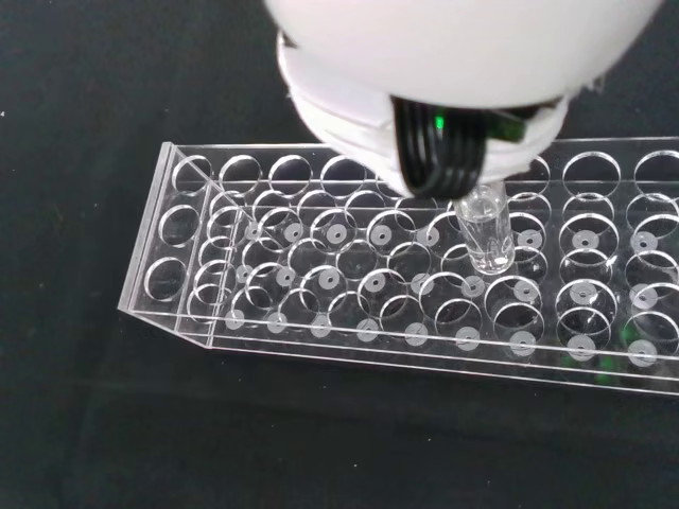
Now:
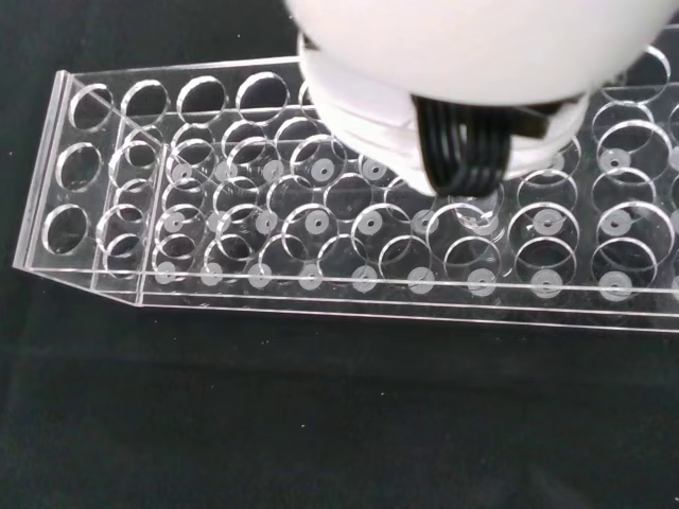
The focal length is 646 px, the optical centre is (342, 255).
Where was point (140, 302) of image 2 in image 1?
[210, 345]
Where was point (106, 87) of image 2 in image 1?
[205, 158]
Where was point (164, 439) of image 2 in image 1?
[227, 471]
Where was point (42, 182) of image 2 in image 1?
[146, 238]
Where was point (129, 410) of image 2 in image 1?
[196, 443]
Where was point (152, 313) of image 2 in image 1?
[220, 355]
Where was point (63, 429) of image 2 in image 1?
[133, 458]
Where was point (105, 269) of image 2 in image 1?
[188, 314]
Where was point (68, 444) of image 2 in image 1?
[137, 472]
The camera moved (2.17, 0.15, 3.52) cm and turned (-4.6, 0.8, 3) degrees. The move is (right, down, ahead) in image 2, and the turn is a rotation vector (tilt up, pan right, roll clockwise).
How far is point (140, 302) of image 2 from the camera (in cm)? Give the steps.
Match in image 1: (210, 345)
Lens distortion: small
Without the rotation = (210, 345) rotated by (4.6, -0.8, -3) degrees = (205, 300)
Parallax in x = 205 − 140 = 65 px
Pixels from centre = 205 − 342 = -137 px
Depth = (focal length × move right − pixels from centre × move ahead) ÷ parallax = (646 × 2.17 − (-137) × 3.52) ÷ 65 = (1401.82 − (-482.24)) ÷ 65 = 1884.06 ÷ 65 = 29.0 cm
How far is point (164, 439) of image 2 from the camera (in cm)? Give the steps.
Match in image 1: (227, 471)
Lens distortion: small
Without the rotation = (227, 471) rotated by (4.6, -0.8, -3) degrees = (230, 421)
Parallax in x = 230 − 164 = 66 px
Pixels from centre = 230 − 342 = -112 px
Depth = (focal length × move right − pixels from centre × move ahead) ÷ parallax = (646 × 2.17 − (-112) × 3.52) ÷ 66 = (1401.82 − (-394.24)) ÷ 66 = 1796.06 ÷ 66 = 27.2 cm
